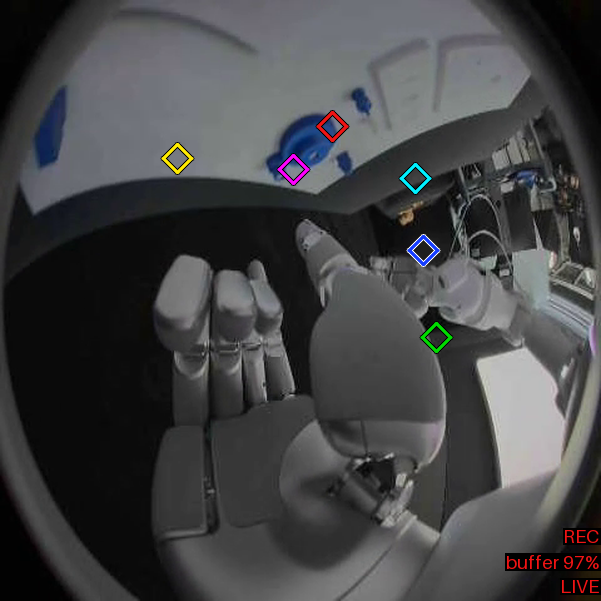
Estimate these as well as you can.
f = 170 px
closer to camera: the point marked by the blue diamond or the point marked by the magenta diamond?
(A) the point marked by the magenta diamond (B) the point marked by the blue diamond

A

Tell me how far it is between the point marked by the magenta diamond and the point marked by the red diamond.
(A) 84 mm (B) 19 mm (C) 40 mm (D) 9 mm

A

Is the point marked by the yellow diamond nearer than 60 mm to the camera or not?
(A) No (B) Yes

A

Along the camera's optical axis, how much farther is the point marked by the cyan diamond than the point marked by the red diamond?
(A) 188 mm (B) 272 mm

B

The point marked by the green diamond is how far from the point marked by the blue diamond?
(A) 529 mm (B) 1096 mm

B

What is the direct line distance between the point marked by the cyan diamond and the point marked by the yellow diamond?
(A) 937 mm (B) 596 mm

B

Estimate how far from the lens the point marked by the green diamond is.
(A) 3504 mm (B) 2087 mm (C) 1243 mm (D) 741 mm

B

